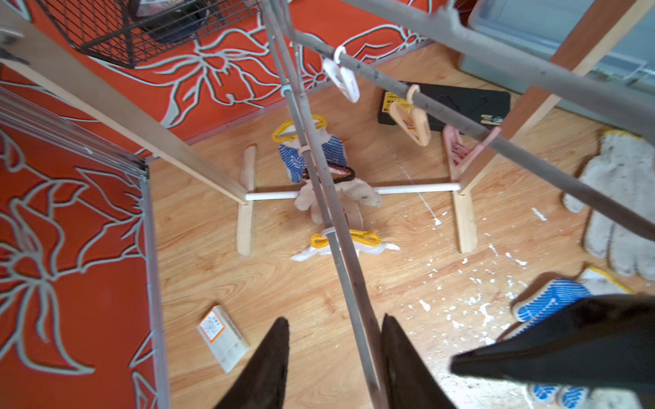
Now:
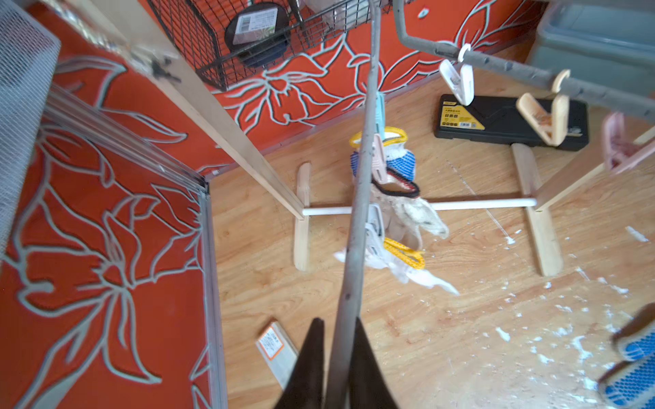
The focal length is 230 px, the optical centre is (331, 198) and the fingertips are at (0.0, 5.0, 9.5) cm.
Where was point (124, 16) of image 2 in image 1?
out of view
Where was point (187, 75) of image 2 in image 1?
[48, 54]
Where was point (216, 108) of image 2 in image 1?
[106, 92]
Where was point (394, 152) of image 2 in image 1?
[318, 137]
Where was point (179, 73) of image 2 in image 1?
[26, 50]
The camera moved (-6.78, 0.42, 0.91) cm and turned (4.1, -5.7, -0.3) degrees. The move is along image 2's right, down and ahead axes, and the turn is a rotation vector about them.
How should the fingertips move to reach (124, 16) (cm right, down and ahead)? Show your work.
Same point in image 1: out of view, so can't triangulate
Estimated depth ≈ 12.7 cm
Right of the camera ≈ -11.5 cm
Down from the camera ≈ -9.4 cm
Offset = (right, down, depth) − fingertips = (-11.5, -9.4, 12.7) − (0.0, 5.0, 9.5) = (-11.5, -14.4, 3.2) cm
Between the fingers? no
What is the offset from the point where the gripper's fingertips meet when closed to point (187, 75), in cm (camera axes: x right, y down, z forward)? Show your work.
Same point in image 1: (48, 54)
Lens distortion: small
Corrected for the turn = (48, 54) rotated by (-4.1, 5.7, 0.3) degrees = (109, 88)
Shift in x = 109 − 187 = -78 px
Pixels from centre = 109 − 331 = -222 px
Depth = (focal length × move right − pixels from centre × move ahead) / shift = (230 × (-6.78) − (-222) × 0.91) / (-78) = (-1559.4 − (-202.02)) / (-78) = -1357.38 / (-78) = 17.4 cm
Right of the camera ≈ -10.9 cm
Down from the camera ≈ -8.7 cm
Offset = (right, down, depth) − fingertips = (-10.9, -8.7, 17.4) − (0.0, 5.0, 9.5) = (-10.9, -13.7, 7.9) cm
Between the fingers? no
